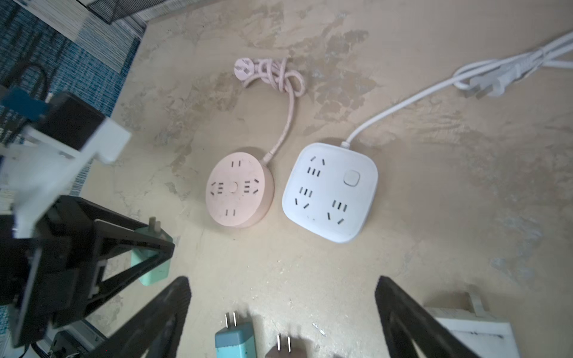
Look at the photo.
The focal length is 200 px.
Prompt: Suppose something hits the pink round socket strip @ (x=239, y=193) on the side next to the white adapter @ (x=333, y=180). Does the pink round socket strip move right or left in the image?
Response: left

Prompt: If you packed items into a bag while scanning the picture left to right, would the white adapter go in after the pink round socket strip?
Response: yes

